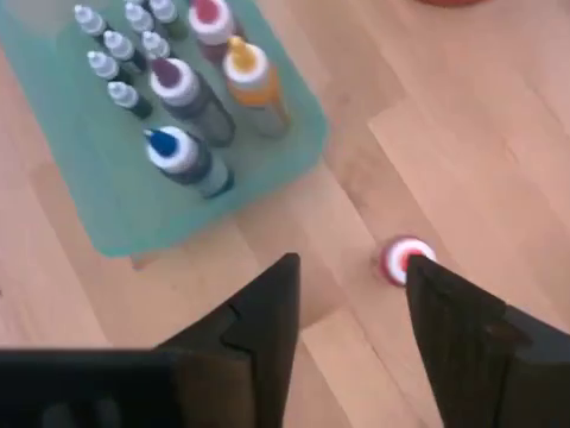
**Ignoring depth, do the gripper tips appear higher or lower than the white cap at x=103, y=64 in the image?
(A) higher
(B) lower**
B

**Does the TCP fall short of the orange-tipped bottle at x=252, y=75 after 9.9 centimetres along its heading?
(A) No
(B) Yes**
B

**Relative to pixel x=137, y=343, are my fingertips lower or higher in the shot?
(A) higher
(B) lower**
A

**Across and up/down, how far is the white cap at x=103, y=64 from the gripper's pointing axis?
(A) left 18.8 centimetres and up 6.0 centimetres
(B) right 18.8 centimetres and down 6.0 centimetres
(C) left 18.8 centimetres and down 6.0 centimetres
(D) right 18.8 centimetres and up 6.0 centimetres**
A

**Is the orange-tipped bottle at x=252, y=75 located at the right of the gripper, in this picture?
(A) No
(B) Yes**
A

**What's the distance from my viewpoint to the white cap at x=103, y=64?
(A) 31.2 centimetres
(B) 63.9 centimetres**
A

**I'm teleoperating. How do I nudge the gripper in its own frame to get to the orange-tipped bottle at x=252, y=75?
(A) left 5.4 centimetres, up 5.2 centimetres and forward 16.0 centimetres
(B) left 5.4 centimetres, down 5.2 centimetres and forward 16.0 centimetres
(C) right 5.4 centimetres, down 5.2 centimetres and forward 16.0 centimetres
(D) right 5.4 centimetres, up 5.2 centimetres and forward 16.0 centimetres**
A

